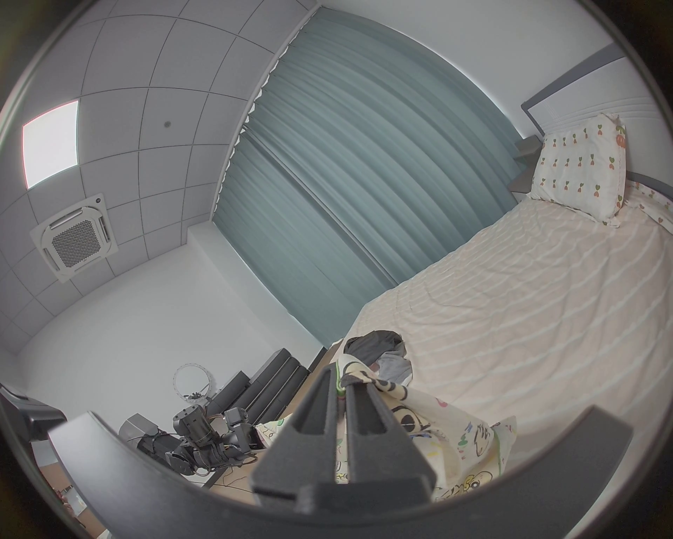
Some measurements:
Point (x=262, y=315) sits 2.47 m from the camera.
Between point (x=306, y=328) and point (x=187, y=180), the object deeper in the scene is point (x=306, y=328).
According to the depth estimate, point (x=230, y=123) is 1.56 m from the camera.
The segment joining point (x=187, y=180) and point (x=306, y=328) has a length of 2.70 m.
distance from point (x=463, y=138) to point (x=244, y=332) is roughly 3.39 m
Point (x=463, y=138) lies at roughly 1.01 m from the camera.
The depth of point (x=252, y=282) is 2.64 m.
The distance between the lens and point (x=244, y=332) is 2.48 m.
